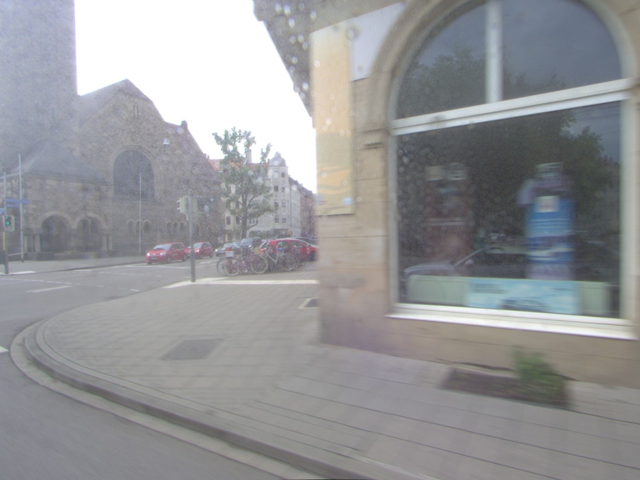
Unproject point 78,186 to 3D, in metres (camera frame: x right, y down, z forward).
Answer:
(-21.44, -4.57, 35.35)

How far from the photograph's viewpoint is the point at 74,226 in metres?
35.1

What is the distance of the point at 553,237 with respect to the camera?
13.3 ft

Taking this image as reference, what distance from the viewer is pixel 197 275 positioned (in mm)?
17728

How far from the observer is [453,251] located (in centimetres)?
477

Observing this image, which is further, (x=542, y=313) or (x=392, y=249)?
(x=392, y=249)

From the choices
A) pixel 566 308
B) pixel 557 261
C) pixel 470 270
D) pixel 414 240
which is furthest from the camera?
pixel 414 240

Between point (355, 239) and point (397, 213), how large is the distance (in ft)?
1.91

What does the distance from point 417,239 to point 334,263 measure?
586 cm

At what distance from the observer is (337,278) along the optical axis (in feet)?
15.8

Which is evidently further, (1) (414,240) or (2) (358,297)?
(1) (414,240)

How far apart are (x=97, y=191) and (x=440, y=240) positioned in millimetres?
39120

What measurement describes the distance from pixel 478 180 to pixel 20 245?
39.5 meters

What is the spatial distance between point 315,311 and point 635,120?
16.4ft

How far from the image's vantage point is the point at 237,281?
1339cm

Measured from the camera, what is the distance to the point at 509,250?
314 inches

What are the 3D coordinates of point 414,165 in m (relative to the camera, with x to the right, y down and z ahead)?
(3.62, -2.73, 14.93)

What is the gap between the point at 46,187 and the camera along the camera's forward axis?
1308 inches

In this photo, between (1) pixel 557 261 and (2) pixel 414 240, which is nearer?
(1) pixel 557 261

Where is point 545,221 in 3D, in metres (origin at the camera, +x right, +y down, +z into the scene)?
(2.26, -0.18, 3.89)

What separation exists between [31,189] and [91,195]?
468 centimetres

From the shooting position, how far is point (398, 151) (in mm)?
4811

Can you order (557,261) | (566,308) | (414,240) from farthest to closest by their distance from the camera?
(414,240), (557,261), (566,308)
